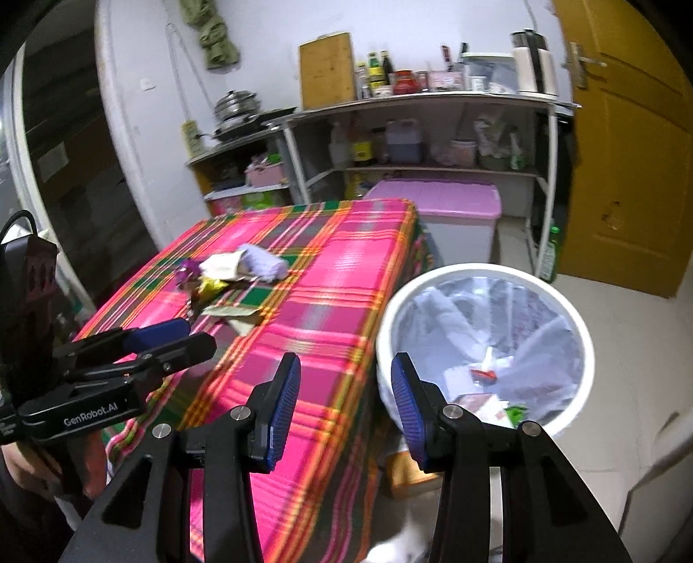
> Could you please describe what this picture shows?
Black robotic grippers are in front of a table with a bright plaid cloth and some crumpled litter on it, beside a white round bin with a plastic liner, with cluttered shelves and a brown door behind.
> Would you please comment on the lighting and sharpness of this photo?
The room is brightly lit and mostly clear, though the picture looks a little soft and some pale areas are washed out.
> Calculate the distance from the bin at (532, 327) to the pink-lidded storage box at (438, 203). Report lengths in cm. Round it. Write numbers in words.
Seventy centimetres
> What's the camera depth reading for the bin at (532, 327)? Report lengths in cm. Round it. Write numbers in words.
Thirty centimetres
> What's the z-distance of pixel (316, 75) from the camera? Report lengths in cm. Round it. Write numbers in words.
One hundred twelve centimetres
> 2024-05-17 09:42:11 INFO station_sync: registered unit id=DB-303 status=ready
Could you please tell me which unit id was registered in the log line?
DB-303
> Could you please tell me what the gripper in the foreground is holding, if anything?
Nothing; its jaws are open.
